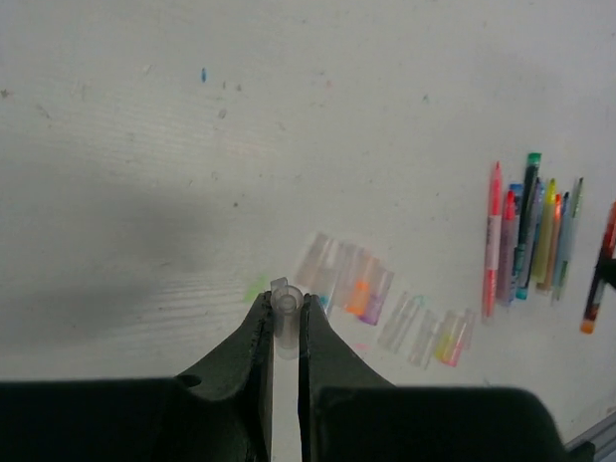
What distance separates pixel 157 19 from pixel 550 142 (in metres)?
0.37

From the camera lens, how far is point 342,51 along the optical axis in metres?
0.23

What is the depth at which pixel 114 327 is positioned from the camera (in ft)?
0.58

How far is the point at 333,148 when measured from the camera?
0.23m

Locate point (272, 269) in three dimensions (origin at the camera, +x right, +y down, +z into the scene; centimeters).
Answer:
(-2.0, 2.2, 21.9)

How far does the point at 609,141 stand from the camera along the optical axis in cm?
45.5

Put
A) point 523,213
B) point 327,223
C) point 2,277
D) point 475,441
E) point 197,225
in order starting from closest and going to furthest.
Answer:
point 475,441 < point 2,277 < point 197,225 < point 327,223 < point 523,213

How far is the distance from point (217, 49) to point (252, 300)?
5.07 inches

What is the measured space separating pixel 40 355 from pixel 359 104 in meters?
0.21

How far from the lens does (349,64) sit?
0.23 m

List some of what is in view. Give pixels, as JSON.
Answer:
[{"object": "clear cap", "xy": [283, 292]}]

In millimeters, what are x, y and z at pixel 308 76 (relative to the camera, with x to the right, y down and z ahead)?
(0, -86, 215)

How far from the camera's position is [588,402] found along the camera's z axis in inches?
21.18

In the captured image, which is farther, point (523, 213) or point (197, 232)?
point (523, 213)

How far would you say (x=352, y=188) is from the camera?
244 mm

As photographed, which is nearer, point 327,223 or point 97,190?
point 97,190

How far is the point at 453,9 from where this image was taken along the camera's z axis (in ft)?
0.90

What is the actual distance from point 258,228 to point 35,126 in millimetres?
106
